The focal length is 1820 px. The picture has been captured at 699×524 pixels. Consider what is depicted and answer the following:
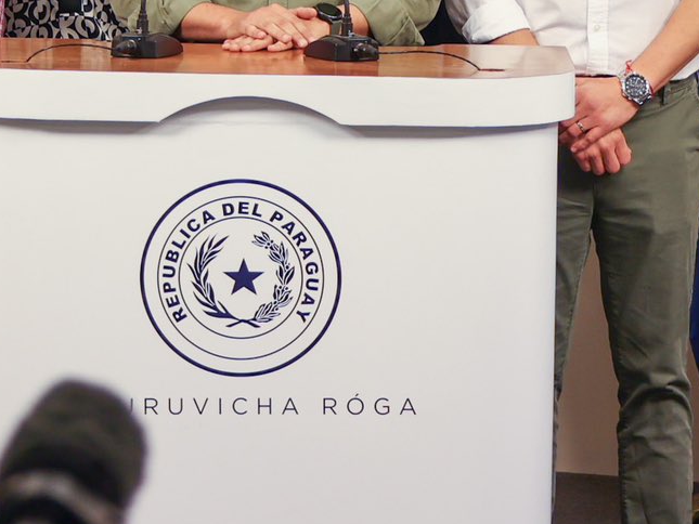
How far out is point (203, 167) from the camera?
230cm

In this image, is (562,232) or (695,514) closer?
(562,232)

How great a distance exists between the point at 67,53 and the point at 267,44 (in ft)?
0.93

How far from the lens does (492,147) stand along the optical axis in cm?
233

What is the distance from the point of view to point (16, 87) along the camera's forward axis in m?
2.29

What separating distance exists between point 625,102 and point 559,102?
59 centimetres

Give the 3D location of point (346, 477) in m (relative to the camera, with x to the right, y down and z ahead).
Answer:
(0.00, 0.28, 2.37)

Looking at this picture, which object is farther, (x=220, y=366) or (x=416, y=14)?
(x=416, y=14)

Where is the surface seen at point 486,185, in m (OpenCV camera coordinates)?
(0.18, -0.10, 2.34)

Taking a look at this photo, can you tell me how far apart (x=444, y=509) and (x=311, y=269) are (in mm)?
364

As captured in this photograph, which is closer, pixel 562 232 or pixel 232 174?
pixel 232 174

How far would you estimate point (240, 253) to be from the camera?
232 cm

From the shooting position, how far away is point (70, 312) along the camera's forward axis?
2.36 metres

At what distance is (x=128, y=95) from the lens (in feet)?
7.46

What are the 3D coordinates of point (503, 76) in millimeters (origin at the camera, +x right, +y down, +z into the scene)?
(196, -236, 2299)

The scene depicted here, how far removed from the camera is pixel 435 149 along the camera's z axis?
2318mm

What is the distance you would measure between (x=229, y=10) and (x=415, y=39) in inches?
13.0

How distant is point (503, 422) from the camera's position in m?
2.39

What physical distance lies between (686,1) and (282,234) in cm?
98

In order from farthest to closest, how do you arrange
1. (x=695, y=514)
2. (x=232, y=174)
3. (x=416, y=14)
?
(x=695, y=514)
(x=416, y=14)
(x=232, y=174)

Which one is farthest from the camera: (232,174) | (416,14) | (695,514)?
(695,514)

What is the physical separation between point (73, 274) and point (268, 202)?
0.27 metres

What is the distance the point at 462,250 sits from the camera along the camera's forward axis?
2.34m
